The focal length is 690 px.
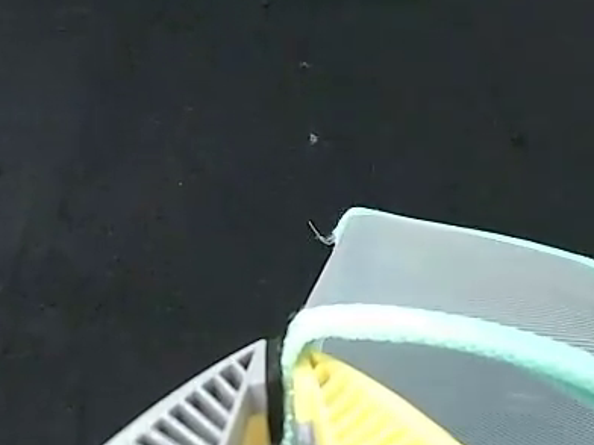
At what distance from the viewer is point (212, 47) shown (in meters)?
0.339

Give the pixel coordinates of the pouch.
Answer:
(559, 379)

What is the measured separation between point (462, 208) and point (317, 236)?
7.3 centimetres

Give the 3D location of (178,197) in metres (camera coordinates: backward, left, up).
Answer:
(-0.304, 0.052, 0.011)

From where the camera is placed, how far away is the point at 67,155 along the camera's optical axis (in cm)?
30.4

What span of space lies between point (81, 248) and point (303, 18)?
16.2 centimetres

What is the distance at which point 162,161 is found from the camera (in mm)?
310

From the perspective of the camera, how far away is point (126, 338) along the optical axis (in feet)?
0.904

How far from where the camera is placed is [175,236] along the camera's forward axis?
0.972 feet

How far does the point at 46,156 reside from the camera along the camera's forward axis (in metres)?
0.302

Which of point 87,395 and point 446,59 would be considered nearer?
point 87,395

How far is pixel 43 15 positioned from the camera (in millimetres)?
331

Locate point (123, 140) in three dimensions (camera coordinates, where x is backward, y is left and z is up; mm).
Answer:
(-311, 77, 37)

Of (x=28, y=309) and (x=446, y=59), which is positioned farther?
(x=446, y=59)

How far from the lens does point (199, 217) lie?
0.989ft

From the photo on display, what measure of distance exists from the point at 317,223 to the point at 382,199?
3.4cm
